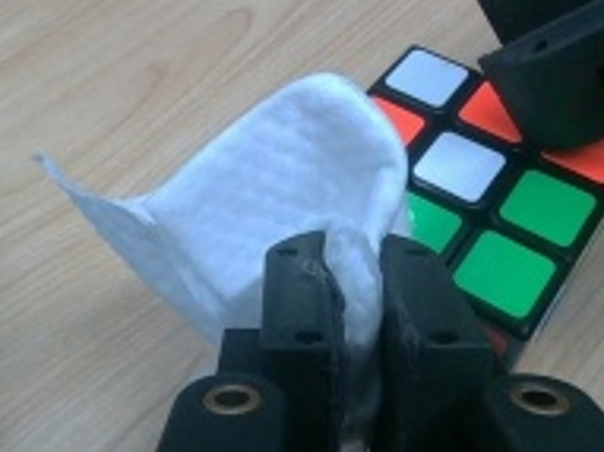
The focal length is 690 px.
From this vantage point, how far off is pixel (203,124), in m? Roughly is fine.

Somewhere near 0.23 metres.

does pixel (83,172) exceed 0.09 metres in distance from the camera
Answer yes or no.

yes

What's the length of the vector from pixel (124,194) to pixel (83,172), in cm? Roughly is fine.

I get 2 centimetres.

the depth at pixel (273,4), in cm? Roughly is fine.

Roughly 26 centimetres.

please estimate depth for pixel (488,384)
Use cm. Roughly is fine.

The depth is 6 centimetres.

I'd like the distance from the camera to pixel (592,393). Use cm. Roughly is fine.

Maybe 17 centimetres.

